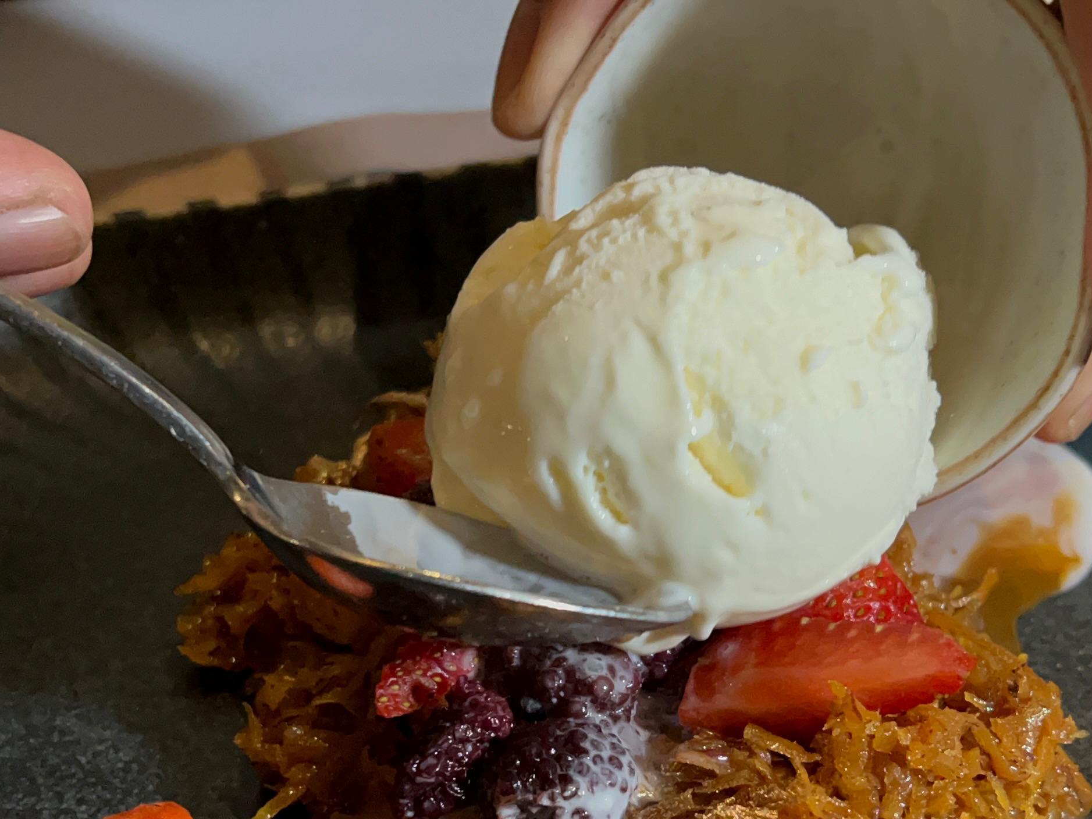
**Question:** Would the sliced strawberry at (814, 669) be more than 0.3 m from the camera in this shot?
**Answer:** No.

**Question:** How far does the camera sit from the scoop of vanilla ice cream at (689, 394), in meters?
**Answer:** 0.150 m.

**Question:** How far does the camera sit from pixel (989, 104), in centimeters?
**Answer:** 18.3 cm.

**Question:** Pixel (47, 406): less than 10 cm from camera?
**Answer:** No.

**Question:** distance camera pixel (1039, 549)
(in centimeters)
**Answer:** 21.3 cm.

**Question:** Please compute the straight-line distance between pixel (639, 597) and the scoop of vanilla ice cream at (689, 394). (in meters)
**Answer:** 0.024 m.

